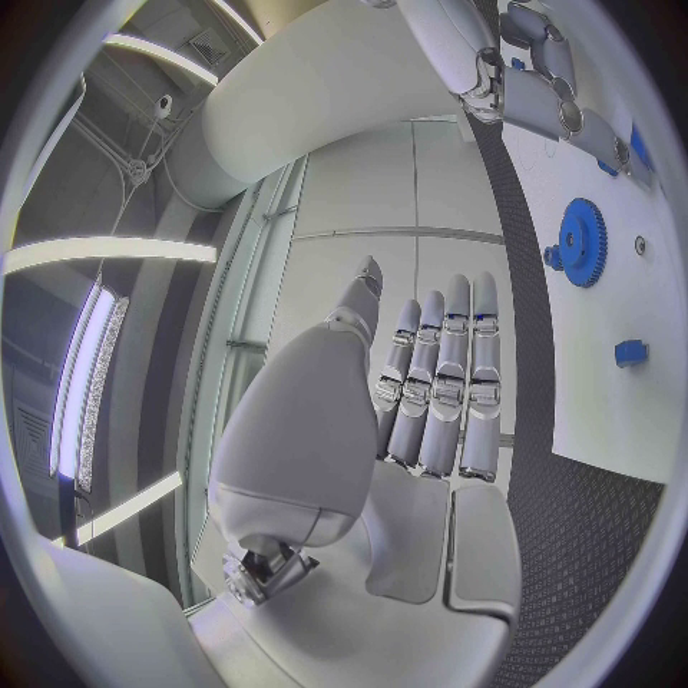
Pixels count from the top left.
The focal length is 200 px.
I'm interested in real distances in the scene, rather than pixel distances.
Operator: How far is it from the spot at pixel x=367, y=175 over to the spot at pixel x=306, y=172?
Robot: 2.1 feet
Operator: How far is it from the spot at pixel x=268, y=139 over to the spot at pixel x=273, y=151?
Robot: 0.4 feet
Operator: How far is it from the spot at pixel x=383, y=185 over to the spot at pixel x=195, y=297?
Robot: 5.5 feet
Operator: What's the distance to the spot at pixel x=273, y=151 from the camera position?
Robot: 3.9 feet
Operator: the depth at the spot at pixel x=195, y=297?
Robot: 4.5 feet
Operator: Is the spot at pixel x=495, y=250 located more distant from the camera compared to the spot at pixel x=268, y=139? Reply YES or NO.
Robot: NO
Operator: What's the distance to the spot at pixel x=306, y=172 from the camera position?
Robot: 4.9 feet
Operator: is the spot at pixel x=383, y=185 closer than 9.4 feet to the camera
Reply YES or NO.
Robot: YES
